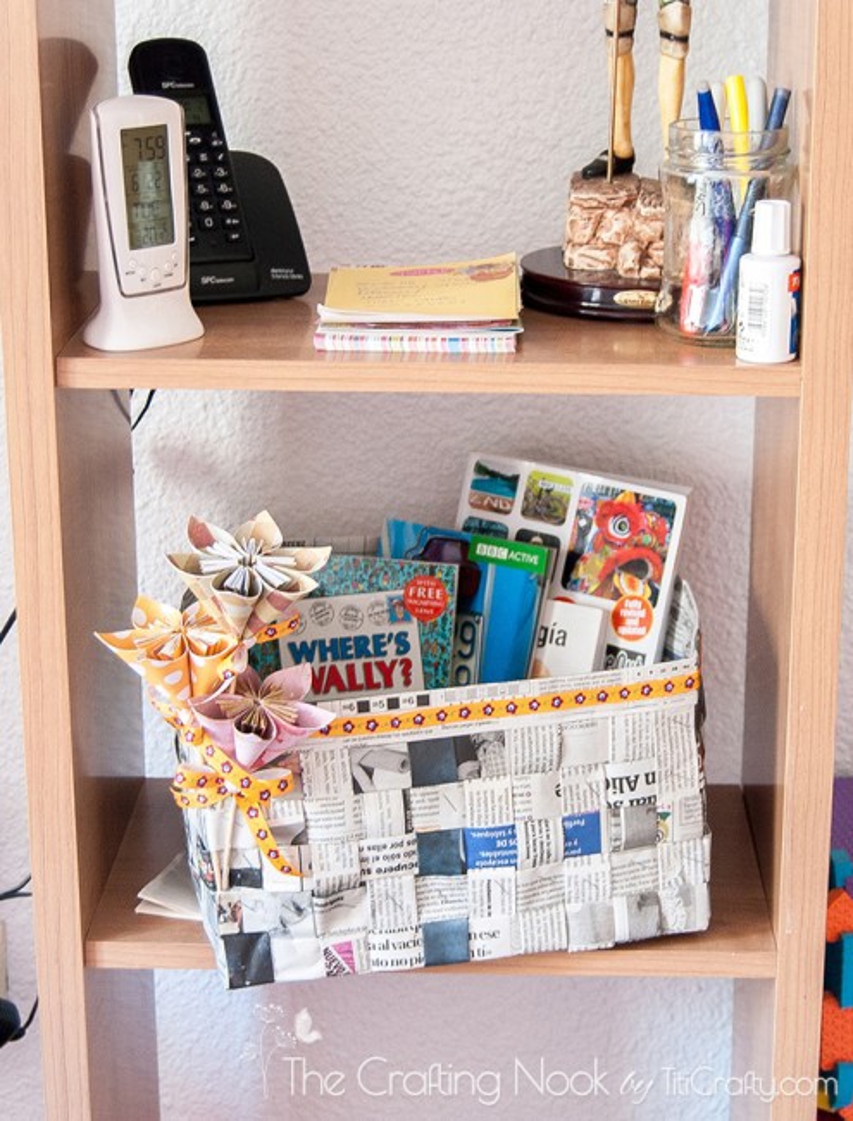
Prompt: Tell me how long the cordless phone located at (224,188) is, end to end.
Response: 0.18 metres

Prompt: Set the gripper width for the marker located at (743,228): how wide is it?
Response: 0.01 metres

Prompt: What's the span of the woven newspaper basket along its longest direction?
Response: 0.32 metres

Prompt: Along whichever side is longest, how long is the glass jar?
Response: 0.13 metres

